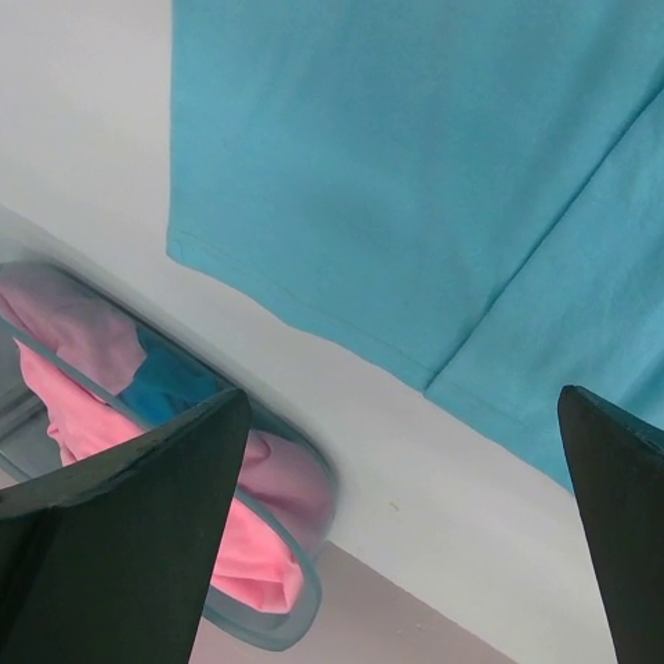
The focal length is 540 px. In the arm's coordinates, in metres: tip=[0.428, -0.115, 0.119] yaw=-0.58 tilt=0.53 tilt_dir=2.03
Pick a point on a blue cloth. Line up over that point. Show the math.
Blue cloth: pixel (515, 199)
Going straight down, the gripper lands at: (514, 251)
Error right in the image ~ -0.001 m
Error up in the image ~ 0.022 m
Image right, in the arm's axes = (cos(yaw), sin(yaw)) = (cos(-0.58), sin(-0.58)) = (0.836, -0.548)
Image up, in the arm's axes = (-sin(yaw), cos(yaw)) = (0.548, 0.836)
Move = error right * image right + error up * image up = -0.001 * (0.836, -0.548) + 0.022 * (0.548, 0.836) = (0.011, 0.019) m
Target = tip + move = (0.428, -0.115) + (0.011, 0.019) = (0.439, -0.096) m
Length of the move = sqrt(0.011**2 + 0.019**2) = 0.022 m
Lined up before moving (within 0.02 m)? 0.022 >= 0.02, so no
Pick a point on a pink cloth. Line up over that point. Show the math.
Pink cloth: pixel (256, 567)
Going straight down, the gripper lands at: (514, 251)
Error right in the image ~ -0.150 m
Error up in the image ~ -0.266 m
Image right, in the arm's axes = (cos(yaw), sin(yaw)) = (cos(-0.58), sin(-0.58)) = (0.836, -0.548)
Image up, in the arm's axes = (-sin(yaw), cos(yaw)) = (0.548, 0.836)
Move = error right * image right + error up * image up = -0.150 * (0.836, -0.548) + (-0.266) * (0.548, 0.836) = (-0.271, -0.140) m
Target = tip + move = (0.428, -0.115) + (-0.271, -0.140) = (0.157, -0.255) m
Length of the move = sqrt((-0.271)**2 + (-0.140)**2) = 0.305 m
Lined up before moving (within 0.02 m)? 0.305 >= 0.02, so no
